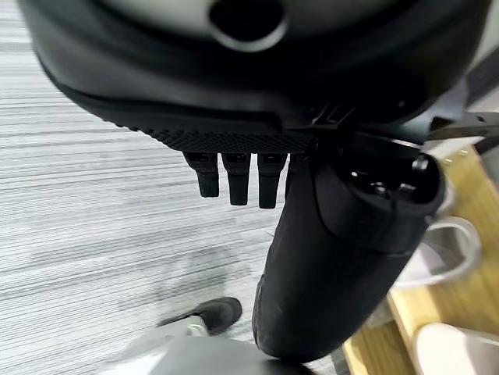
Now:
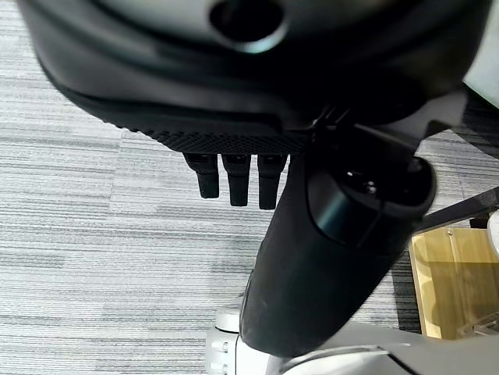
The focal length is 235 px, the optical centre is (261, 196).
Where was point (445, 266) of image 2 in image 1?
hidden
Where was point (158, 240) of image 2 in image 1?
[38, 296]
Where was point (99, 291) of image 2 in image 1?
out of view
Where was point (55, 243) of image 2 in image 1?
out of view
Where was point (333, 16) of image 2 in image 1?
on the gripper
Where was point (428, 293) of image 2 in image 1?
hidden
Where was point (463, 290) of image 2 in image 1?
hidden
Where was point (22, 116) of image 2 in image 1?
out of view
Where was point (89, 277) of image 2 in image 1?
out of view
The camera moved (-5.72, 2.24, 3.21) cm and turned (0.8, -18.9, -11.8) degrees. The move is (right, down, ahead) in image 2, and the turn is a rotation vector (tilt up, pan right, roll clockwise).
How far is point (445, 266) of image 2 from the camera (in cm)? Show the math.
Match in image 1: hidden, so can't triangulate
Depth by eye ≈ 45.0 cm
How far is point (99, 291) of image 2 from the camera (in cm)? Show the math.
Match in image 1: out of view, so can't triangulate
Depth by eye ≈ 45.8 cm
